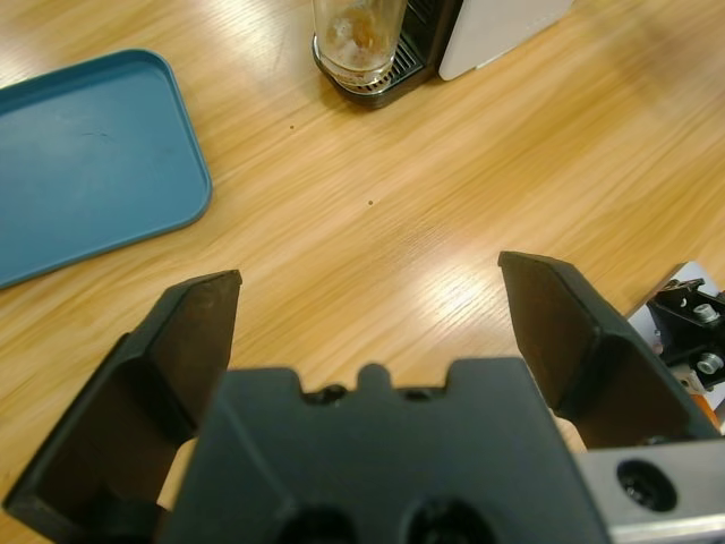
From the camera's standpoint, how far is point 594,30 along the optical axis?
35.4 cm

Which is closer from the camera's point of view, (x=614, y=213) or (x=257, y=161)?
(x=257, y=161)

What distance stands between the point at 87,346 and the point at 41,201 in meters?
0.127

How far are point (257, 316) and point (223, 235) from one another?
0.245ft

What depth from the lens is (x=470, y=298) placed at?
292 mm

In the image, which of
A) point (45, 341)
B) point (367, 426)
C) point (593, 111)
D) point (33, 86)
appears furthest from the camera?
point (593, 111)

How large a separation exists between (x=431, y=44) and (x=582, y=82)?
18.0cm

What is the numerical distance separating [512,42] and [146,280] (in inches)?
15.76

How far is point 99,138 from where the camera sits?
280 mm

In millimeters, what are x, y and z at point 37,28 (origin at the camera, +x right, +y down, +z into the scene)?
(-311, -248, 292)

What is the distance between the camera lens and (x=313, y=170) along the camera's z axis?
29.8 cm

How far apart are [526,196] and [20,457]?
462mm

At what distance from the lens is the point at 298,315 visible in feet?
0.905

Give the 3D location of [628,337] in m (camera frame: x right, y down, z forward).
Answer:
(0.054, 0.009, 0.071)

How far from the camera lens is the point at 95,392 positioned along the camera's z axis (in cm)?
6.4

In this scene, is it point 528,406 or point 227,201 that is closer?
point 528,406

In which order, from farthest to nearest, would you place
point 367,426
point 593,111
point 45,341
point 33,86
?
point 593,111 > point 33,86 > point 45,341 > point 367,426

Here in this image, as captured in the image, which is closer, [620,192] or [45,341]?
[45,341]

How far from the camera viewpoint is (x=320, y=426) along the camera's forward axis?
48 mm

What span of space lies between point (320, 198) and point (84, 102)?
219 mm

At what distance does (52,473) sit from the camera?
2.07 inches

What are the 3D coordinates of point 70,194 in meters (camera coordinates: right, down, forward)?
(-0.245, -0.081, 0.270)

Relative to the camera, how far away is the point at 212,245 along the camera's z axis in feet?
0.912
